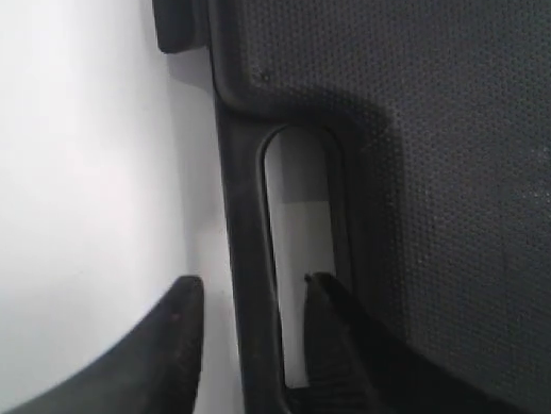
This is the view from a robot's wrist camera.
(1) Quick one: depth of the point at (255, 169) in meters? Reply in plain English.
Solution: The distance between the lens and the point at (255, 169) is 0.168m.
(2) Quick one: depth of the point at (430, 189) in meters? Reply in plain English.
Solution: The distance between the lens and the point at (430, 189) is 0.153m.
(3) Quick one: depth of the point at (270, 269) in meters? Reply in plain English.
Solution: The distance between the lens and the point at (270, 269) is 0.170m.
